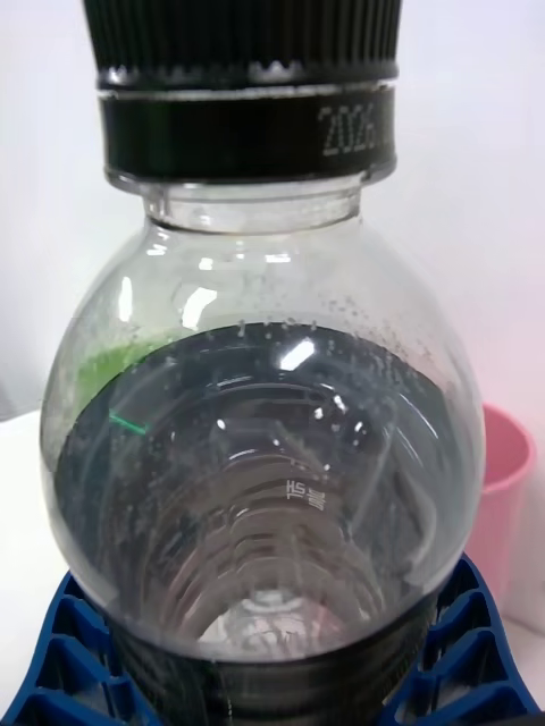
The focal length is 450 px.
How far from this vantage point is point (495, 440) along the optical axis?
345 mm

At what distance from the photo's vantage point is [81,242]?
27.33 inches

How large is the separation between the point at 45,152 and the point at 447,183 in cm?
61.3

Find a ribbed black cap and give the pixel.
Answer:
(244,44)

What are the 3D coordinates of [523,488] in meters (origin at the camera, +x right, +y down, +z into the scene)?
(0.163, 0.077, 0.281)

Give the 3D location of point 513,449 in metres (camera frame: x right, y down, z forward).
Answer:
(0.178, 0.060, 0.321)

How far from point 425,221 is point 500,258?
0.222ft

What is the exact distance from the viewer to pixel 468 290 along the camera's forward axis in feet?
1.21

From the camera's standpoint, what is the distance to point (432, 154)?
35.8 centimetres

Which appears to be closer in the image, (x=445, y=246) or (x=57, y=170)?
(x=445, y=246)

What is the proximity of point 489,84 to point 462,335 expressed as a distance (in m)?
0.19

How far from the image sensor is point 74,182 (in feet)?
2.17

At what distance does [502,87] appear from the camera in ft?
1.04

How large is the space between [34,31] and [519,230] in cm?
67.6

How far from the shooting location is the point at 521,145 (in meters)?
0.32

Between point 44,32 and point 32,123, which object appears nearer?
point 44,32

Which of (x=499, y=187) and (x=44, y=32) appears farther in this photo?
(x=44, y=32)

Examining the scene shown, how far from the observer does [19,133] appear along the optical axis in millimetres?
700
